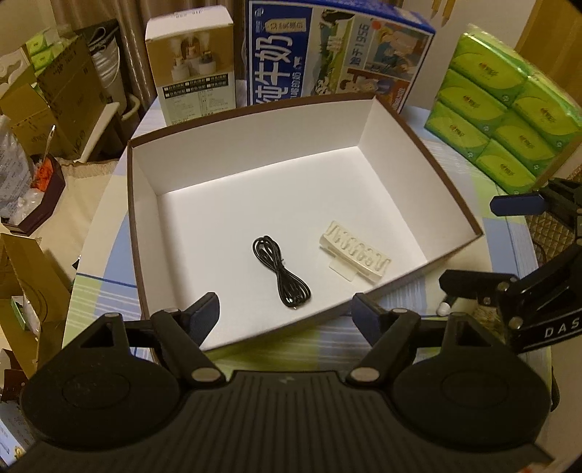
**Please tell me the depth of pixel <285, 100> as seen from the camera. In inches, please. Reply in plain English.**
The camera sees pixel <285, 100> at a depth of 12.1 inches.

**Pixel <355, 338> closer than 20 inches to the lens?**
Yep.

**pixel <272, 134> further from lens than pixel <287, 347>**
Yep.

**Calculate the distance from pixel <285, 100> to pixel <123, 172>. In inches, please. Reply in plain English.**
From pixel <285, 100> to pixel <123, 172> it is 11.2 inches.

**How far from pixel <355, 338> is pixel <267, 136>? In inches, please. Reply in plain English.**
distance from pixel <267, 136> to pixel <355, 338> is roughly 11.1 inches

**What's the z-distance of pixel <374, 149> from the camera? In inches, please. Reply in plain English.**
The range from the camera to pixel <374, 149> is 15.5 inches.

